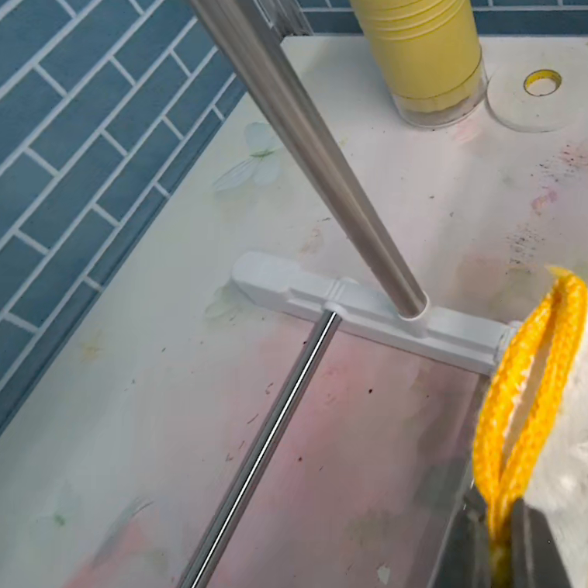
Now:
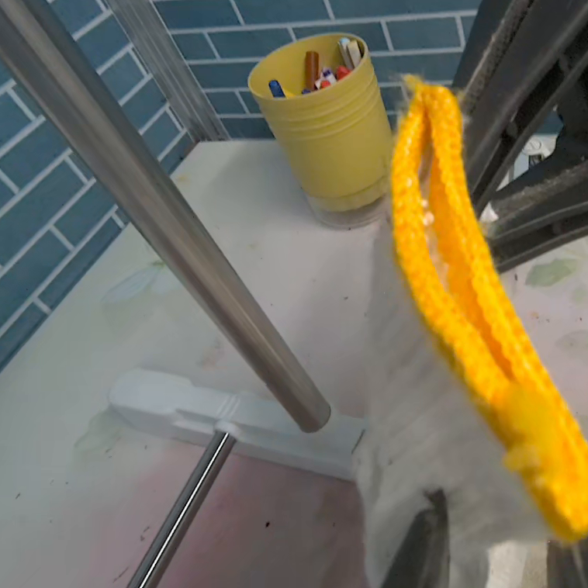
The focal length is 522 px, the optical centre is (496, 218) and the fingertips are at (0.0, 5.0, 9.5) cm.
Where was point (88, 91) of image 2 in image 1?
[236, 6]
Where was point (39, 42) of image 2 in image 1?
out of view
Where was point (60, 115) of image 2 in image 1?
[216, 31]
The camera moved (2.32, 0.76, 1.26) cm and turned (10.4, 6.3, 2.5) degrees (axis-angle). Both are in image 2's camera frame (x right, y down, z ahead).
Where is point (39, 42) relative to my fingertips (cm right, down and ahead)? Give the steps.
Same point in image 1: out of view, so can't triangulate
Depth: about 17.3 cm
Right of the camera: about -15.1 cm
Down from the camera: about -5.5 cm
Offset = (right, down, depth) - fingertips = (-15.1, -5.5, 17.3) - (0.0, 5.0, 9.5) = (-15.1, -10.5, 7.8) cm
Is that point where the fingertips would close? no
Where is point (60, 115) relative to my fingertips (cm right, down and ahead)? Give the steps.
Same point in image 1: (216, 31)
Lens distortion: small
Corrected for the turn = (216, 31) rotated by (-10.4, -6.3, -2.5) degrees = (146, 137)
Shift in x = 146 - 60 = 86 px
Pixels from centre = 146 - 496 = -350 px
Depth = (focal length * move right - pixels from centre * move ahead) / shift = (522 * 2.32 - (-350) * 1.26) / 86 = (1211.04 - (-441)) / 86 = 1652.04 / 86 = 19.2 cm
Right of the camera: about -16.0 cm
Down from the camera: about -3.6 cm
Offset = (right, down, depth) - fingertips = (-16.0, -3.6, 19.2) - (0.0, 5.0, 9.5) = (-16.0, -8.6, 9.7) cm
Is that point where the fingertips would close? no
